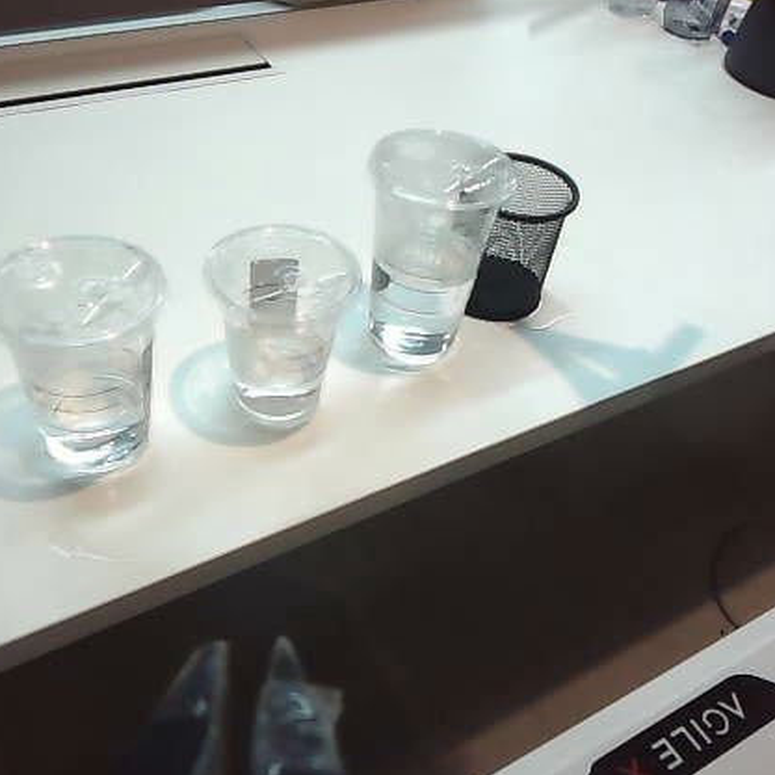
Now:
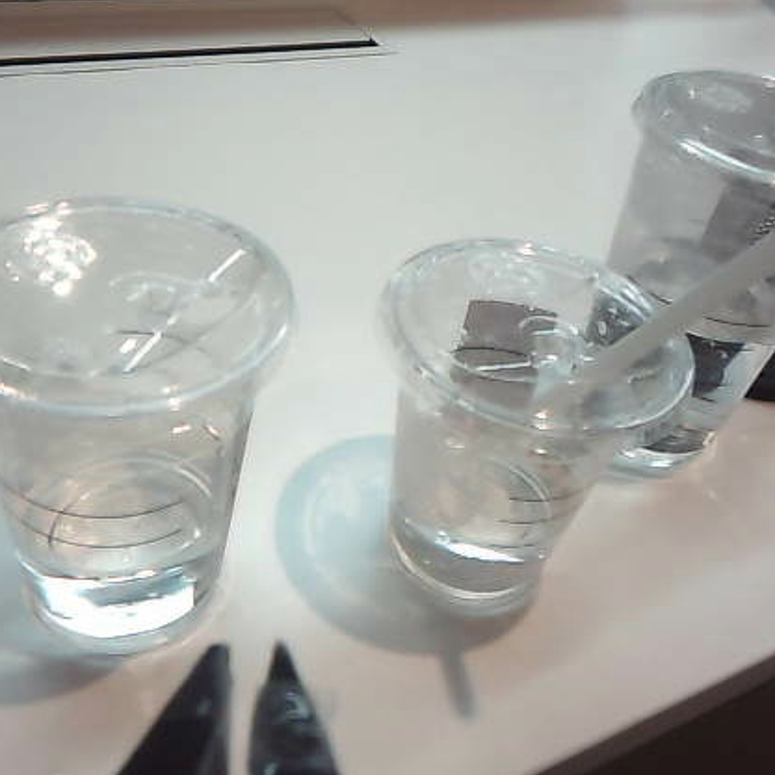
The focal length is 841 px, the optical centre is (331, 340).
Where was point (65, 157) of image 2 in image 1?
[39, 181]
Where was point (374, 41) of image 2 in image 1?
[268, 64]
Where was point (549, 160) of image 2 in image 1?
hidden
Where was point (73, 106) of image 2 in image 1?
[40, 140]
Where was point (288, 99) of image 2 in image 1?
[200, 121]
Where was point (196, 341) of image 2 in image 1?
[118, 307]
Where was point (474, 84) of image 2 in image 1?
[343, 96]
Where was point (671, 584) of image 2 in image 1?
[408, 426]
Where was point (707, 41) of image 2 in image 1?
[538, 40]
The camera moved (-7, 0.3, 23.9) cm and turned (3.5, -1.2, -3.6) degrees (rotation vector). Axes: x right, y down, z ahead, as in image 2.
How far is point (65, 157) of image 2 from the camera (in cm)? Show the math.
In image 1: (39, 181)
Lens distortion: small
With the camera's turn undone = (39, 181) rotated by (-3.5, 1.2, 3.6) degrees = (70, 217)
Shift in y = 217 - 157 = 60 px
Pixels from centre = 217 - 340 = -123 px
Depth = (focal length * move down - pixels from centre * move ahead) / shift = (841 * 0.3 - (-123) * 23.9) / 60 = (252.3 - (-2939.7)) / 60 = 3192 / 60 = 53.2 cm
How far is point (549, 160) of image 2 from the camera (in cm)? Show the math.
In image 1: hidden, so can't triangulate
Depth: about 60.2 cm
